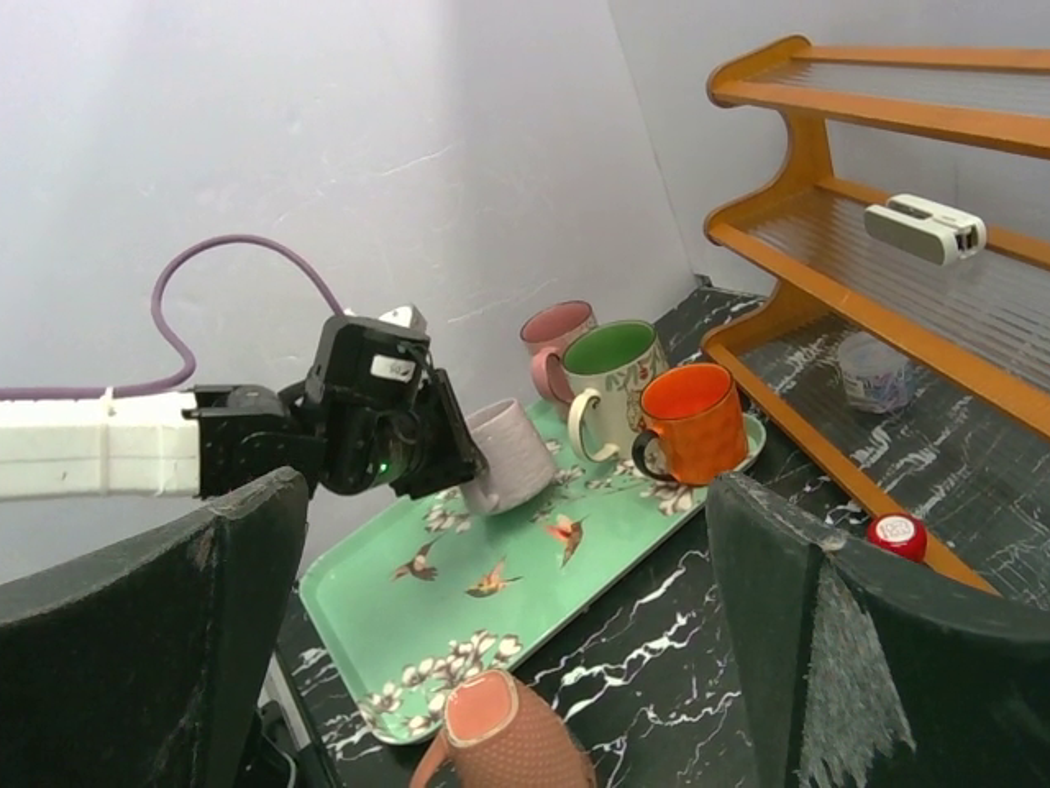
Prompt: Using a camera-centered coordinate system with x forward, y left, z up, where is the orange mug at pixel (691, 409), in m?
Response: [0.668, -0.141, -0.008]

